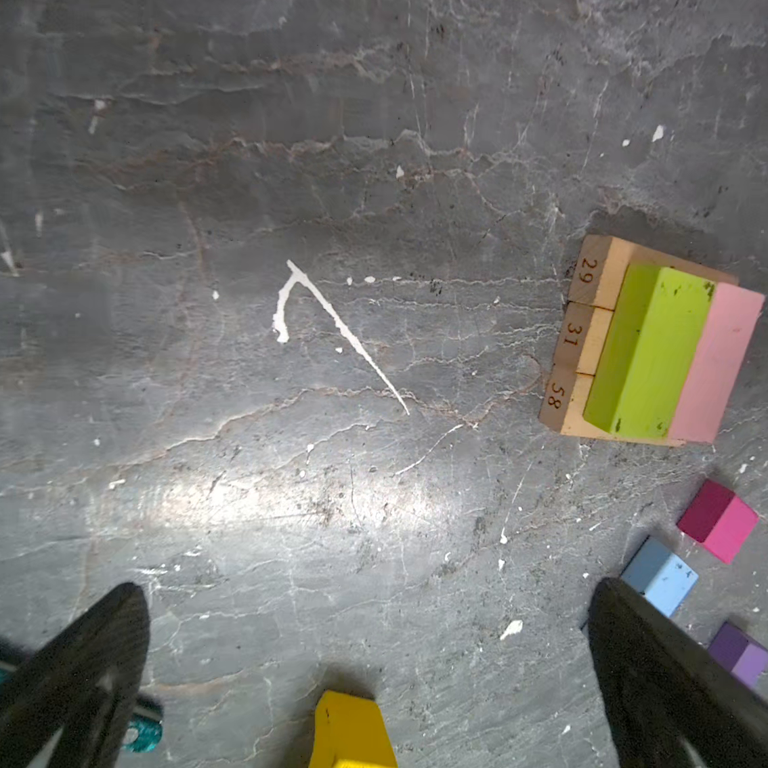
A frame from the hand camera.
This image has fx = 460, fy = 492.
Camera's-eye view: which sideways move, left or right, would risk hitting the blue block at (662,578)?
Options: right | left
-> right
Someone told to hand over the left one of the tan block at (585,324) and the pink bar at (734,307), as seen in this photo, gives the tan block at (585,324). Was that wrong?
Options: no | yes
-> no
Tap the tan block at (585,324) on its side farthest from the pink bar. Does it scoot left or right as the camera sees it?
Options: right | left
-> right
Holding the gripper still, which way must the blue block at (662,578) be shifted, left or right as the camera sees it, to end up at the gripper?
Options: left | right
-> left
